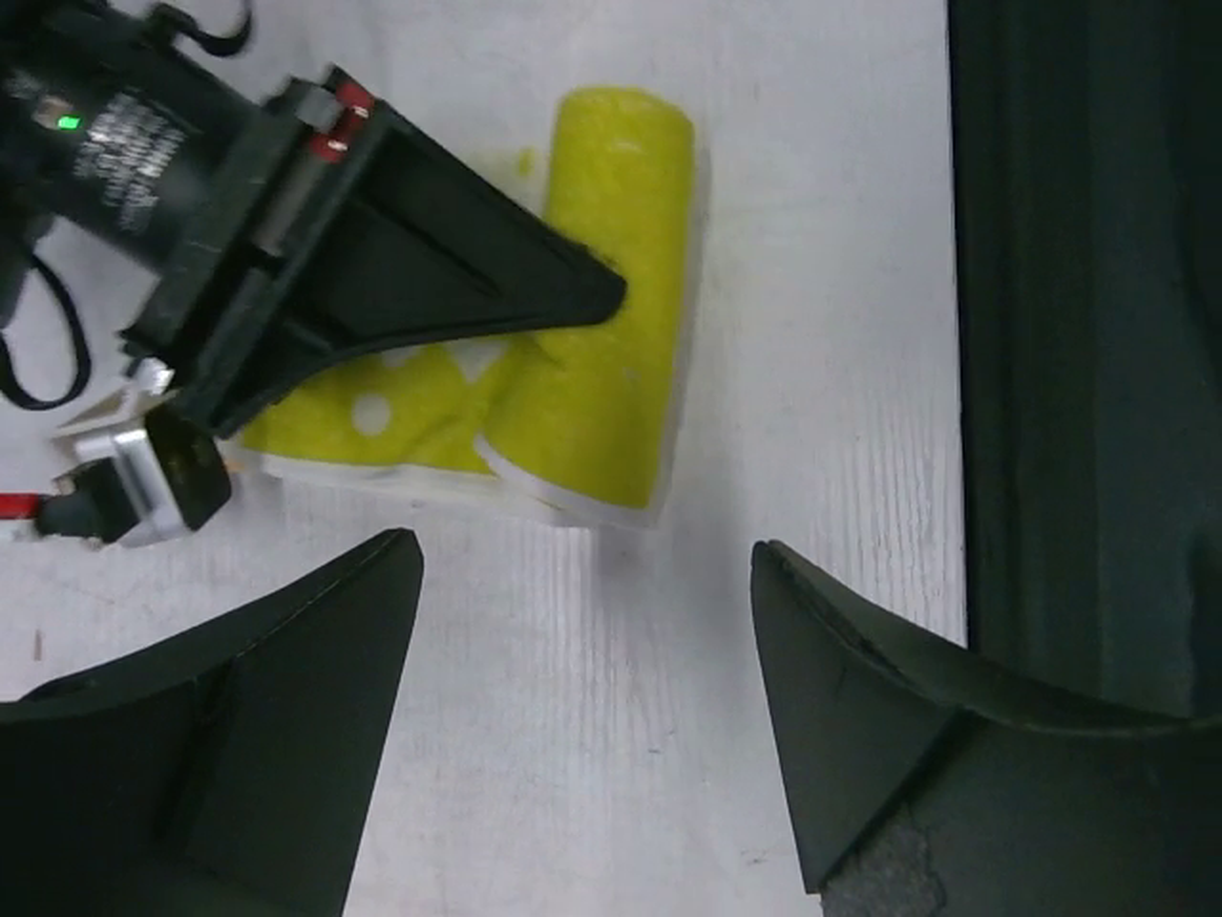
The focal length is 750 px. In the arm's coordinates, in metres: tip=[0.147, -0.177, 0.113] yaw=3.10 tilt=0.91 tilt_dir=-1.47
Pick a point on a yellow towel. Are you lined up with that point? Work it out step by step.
Yellow towel: at (554, 419)
Going straight down, the gripper lands at: (645, 524)
Offset right in the picture: about -0.024 m
Offset up in the picture: about 0.032 m
Picture right, in the arm's axes = (cos(yaw), sin(yaw)) = (cos(3.10), sin(3.10)) = (-0.999, 0.042)
Picture up, in the arm's axes = (-sin(yaw), cos(yaw)) = (-0.042, -0.999)
Move = offset right * picture right + offset up * picture up = -0.024 * (-0.999, 0.042) + 0.032 * (-0.042, -0.999) = (0.023, -0.033) m
Goal = tip + move = (0.147, -0.177) + (0.023, -0.033) = (0.170, -0.210) m
Length of the move = sqrt(0.023^2 + (-0.033)^2) = 0.040 m
Lined up (within 0.02 m)? 0.040 >= 0.02, so no
